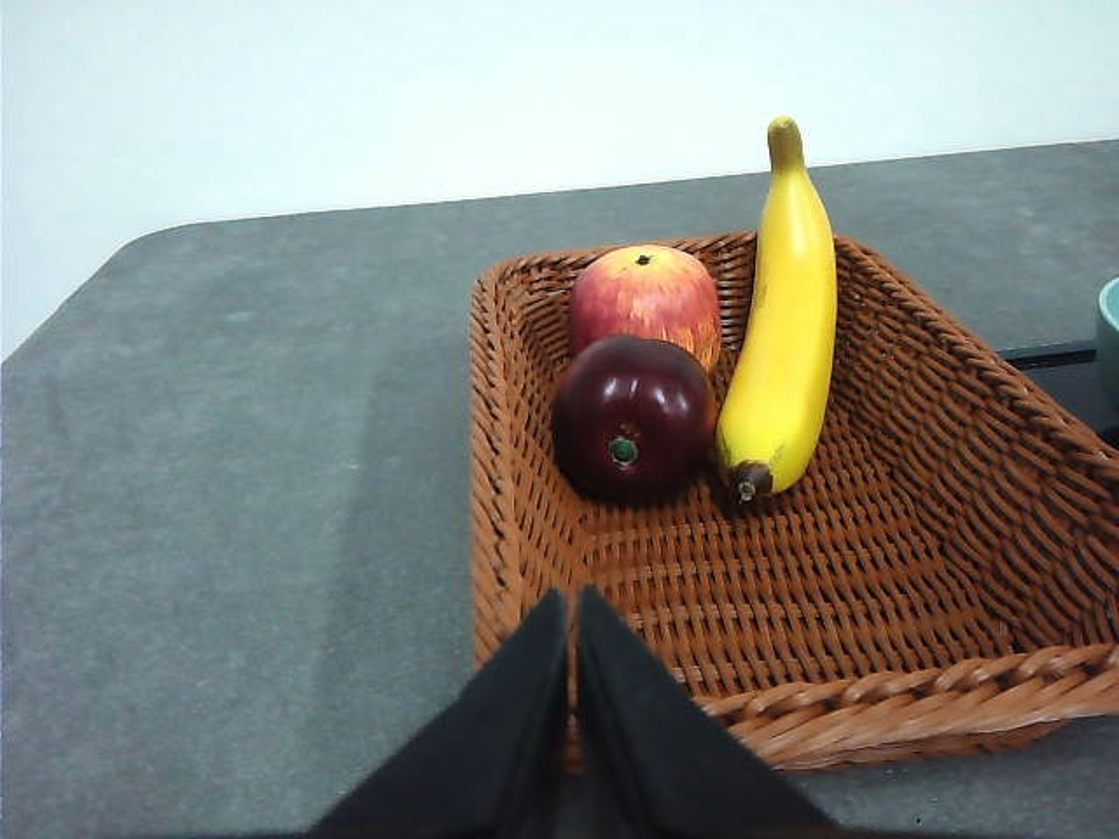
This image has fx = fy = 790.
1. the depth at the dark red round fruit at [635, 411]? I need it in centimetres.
28.8 cm or so.
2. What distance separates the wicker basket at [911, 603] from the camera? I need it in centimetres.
I'd say 26.8 cm.
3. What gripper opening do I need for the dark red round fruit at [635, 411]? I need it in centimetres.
I'd put it at 6.1 cm.
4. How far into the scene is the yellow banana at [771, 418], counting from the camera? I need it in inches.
Around 11.7 in.
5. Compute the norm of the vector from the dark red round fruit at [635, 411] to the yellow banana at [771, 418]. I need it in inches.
The distance is about 2.0 in.
